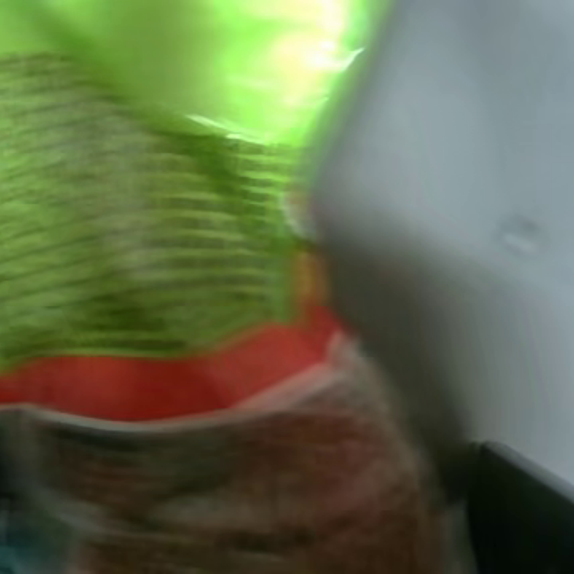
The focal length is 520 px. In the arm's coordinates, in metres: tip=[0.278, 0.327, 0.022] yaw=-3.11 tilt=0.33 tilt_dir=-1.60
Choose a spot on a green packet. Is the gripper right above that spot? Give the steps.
Green packet: at (2, 166)
Where the gripper would land: (211, 471)
Offset right in the picture ≈ -0.042 m
Offset up in the picture ≈ 0.056 m
Picture right, in the arm's axes = (cos(yaw), sin(yaw)) = (cos(-3.11), sin(-3.11)) = (-1.000, -0.032)
Picture up, in the arm's axes = (-sin(yaw), cos(yaw)) = (0.032, -1.000)
Move = offset right × picture right + offset up × picture up = -0.042 × (-1.000, -0.032) + 0.056 × (0.032, -1.000) = (0.044, -0.055) m
New position = tip + move = (0.278, 0.327) + (0.044, -0.055) = (0.322, 0.272) m
Distance to move = √(0.044² + (-0.055)²) = 0.070 m
Lined up (within 0.02 m)? 0.070 ≥ 0.02, so no
